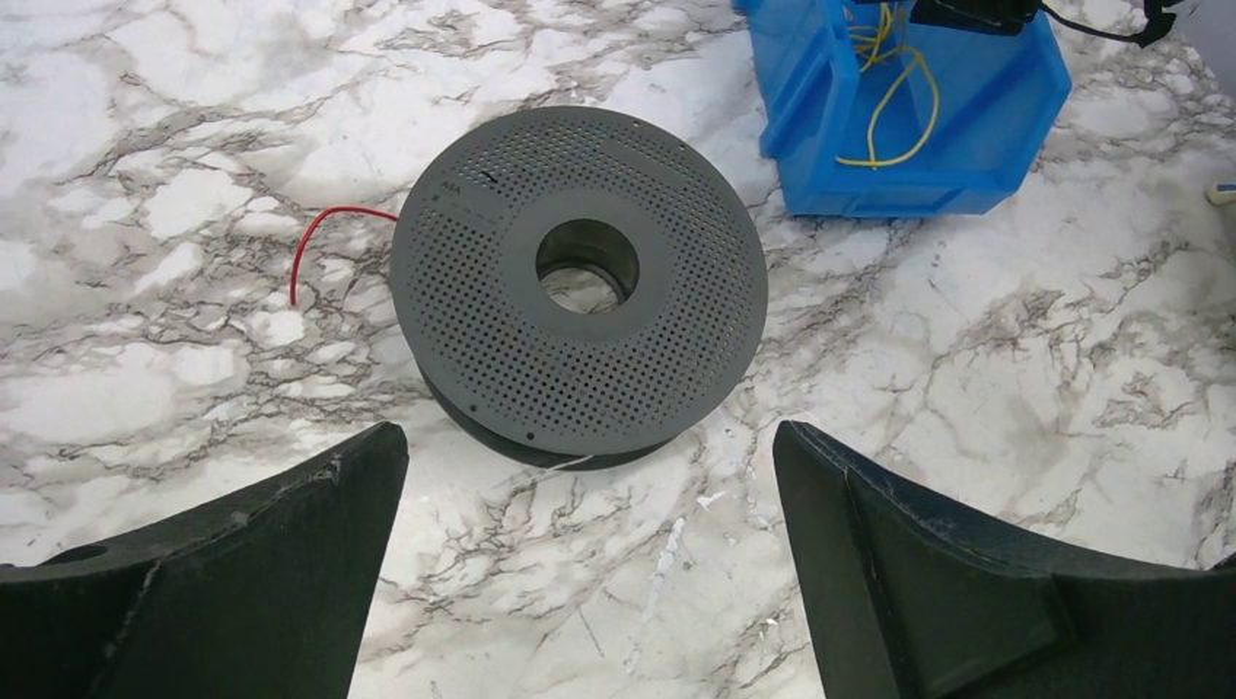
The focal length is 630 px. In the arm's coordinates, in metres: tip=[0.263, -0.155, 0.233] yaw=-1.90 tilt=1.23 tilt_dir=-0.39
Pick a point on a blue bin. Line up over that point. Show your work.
Blue bin: at (1002, 76)
Where the gripper would land: (540, 525)
Offset right in the picture ≈ 0.284 m
Offset up in the picture ≈ 0.279 m
Picture right, in the arm's axes = (cos(yaw), sin(yaw)) = (cos(-1.90), sin(-1.90)) = (-0.323, -0.946)
Picture up, in the arm's axes = (-sin(yaw), cos(yaw)) = (0.946, -0.323)
Move = offset right · picture right + offset up · picture up = 0.284 · (-0.323, -0.946) + 0.279 · (0.946, -0.323) = (0.172, -0.359) m
Target = tip + move = (0.263, -0.155) + (0.172, -0.359) = (0.435, -0.514) m
Length of the move = √(0.172² + (-0.359)²) = 0.398 m
Already lined up (within 0.02 m)? 0.398 ≥ 0.02, so no
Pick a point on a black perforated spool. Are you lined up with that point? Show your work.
Black perforated spool: at (569, 188)
Where the gripper would land: (540, 525)
Offset right in the picture ≈ 0.005 m
Offset up in the picture ≈ 0.171 m
Picture right, in the arm's axes = (cos(yaw), sin(yaw)) = (cos(-1.90), sin(-1.90)) = (-0.323, -0.946)
Picture up, in the arm's axes = (-sin(yaw), cos(yaw)) = (0.946, -0.323)
Move = offset right · picture right + offset up · picture up = 0.005 · (-0.323, -0.946) + 0.171 · (0.946, -0.323) = (0.160, -0.060) m
Target = tip + move = (0.263, -0.155) + (0.160, -0.060) = (0.423, -0.215) m
Length of the move = √(0.160² + (-0.060)²) = 0.171 m
Lined up (within 0.02 m)? 0.171 ≥ 0.02, so no
